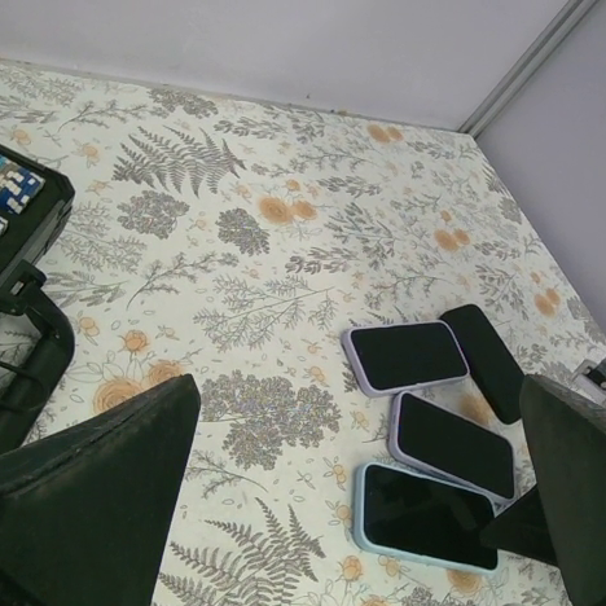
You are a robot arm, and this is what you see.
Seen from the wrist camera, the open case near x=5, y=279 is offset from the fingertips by 23.5 cm left.
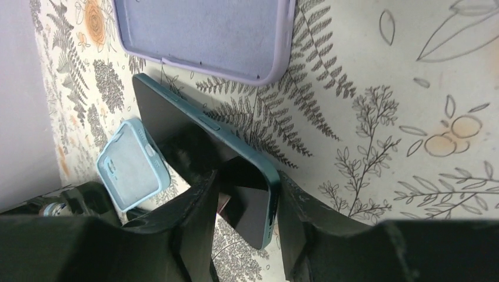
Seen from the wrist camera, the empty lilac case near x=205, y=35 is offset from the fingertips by 2.5 cm left.
